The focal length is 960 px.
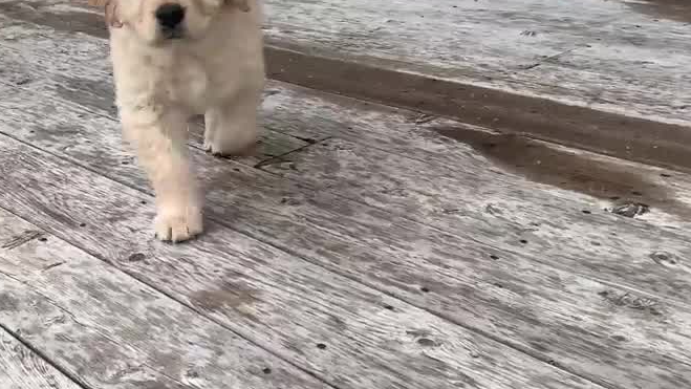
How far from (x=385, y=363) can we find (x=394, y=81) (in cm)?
147

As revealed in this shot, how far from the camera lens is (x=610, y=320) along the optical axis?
5.21ft

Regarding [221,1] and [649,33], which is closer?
[221,1]

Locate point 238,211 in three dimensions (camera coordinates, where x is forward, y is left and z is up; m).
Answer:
(2.09, 0.23, -0.04)

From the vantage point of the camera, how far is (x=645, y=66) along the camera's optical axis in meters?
2.79

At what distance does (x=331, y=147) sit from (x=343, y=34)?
1.10 metres

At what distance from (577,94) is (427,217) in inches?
32.6

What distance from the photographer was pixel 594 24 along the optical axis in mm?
3255

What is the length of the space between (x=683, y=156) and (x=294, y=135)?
36.5 inches

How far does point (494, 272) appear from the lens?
1757 millimetres

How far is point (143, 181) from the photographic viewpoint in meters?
2.26

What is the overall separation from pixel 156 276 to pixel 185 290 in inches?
3.6

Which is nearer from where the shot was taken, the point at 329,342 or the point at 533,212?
the point at 329,342

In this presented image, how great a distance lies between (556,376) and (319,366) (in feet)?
1.16

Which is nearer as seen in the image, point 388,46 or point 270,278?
point 270,278

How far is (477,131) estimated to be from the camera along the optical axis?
2.41m

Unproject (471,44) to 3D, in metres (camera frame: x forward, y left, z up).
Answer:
(3.14, -0.40, 0.49)

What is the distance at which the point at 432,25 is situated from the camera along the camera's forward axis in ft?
11.1

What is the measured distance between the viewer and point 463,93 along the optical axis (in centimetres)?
268

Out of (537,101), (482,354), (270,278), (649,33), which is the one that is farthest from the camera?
(649,33)

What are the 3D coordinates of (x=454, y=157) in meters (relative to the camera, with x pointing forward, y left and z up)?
(2.26, -0.25, 0.09)

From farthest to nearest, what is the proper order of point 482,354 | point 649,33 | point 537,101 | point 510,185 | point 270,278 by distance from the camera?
point 649,33
point 537,101
point 510,185
point 270,278
point 482,354

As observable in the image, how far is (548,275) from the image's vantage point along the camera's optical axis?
1735mm
